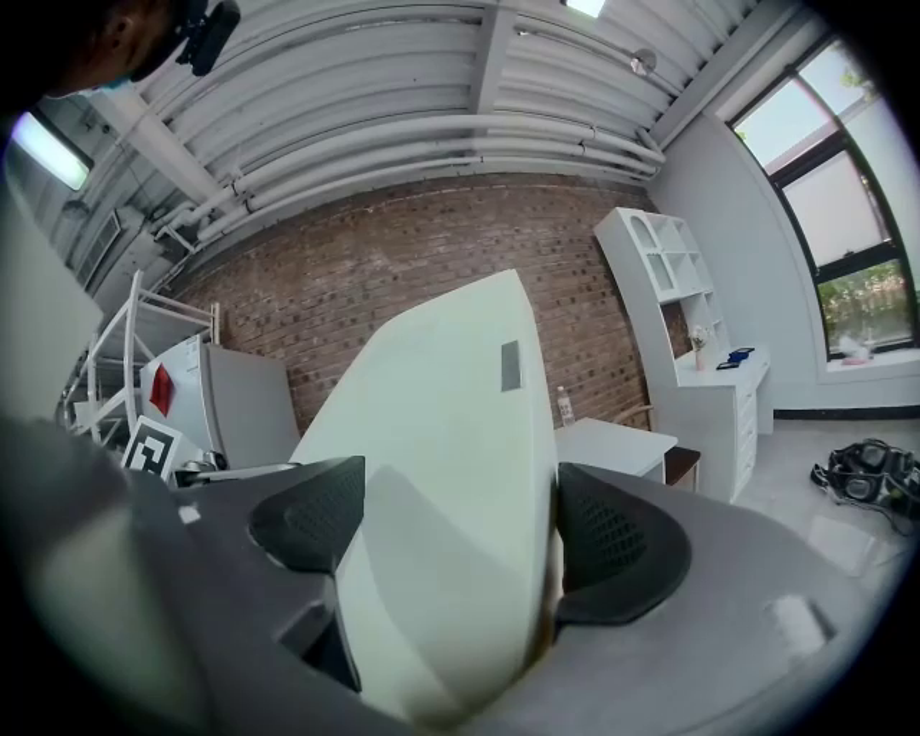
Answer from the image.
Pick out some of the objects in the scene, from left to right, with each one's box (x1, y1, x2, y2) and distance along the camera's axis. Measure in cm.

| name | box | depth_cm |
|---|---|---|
| white table | [555, 418, 677, 483] | 84.2 |
| clear plastic bottle | [558, 387, 575, 427] | 112.9 |

